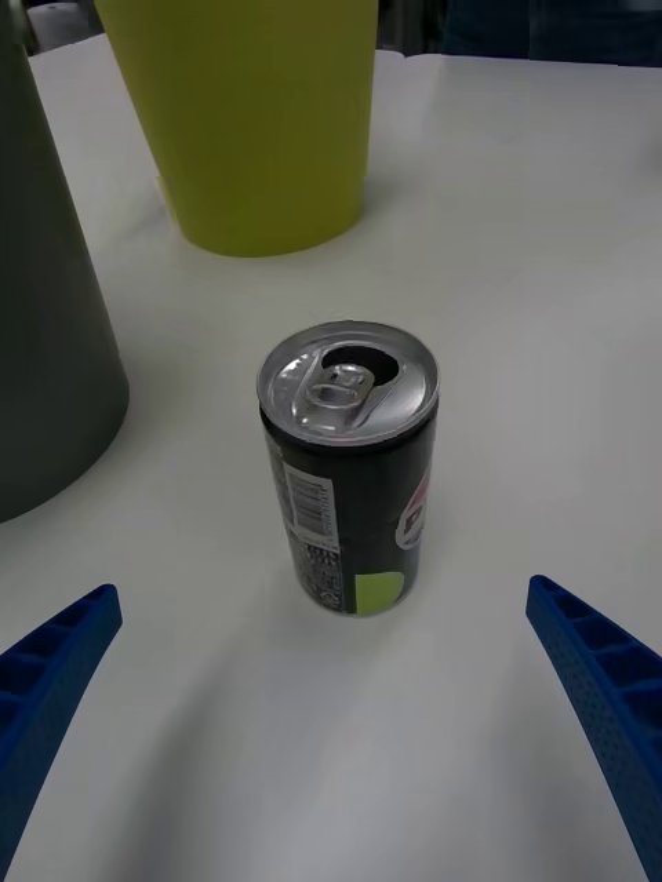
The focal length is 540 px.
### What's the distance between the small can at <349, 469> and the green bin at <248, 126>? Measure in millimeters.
Measured point to point, the small can at <349, 469> and the green bin at <248, 126> are 284 mm apart.

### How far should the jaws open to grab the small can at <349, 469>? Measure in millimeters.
The width of the small can at <349, 469> is 49 mm.

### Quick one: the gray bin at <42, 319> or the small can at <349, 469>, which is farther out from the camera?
Of the small can at <349, 469> and the gray bin at <42, 319>, the one with the larger depth is the gray bin.

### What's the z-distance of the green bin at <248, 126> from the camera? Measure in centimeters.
From where the picture was taken, the green bin at <248, 126> is about 33.4 cm away.

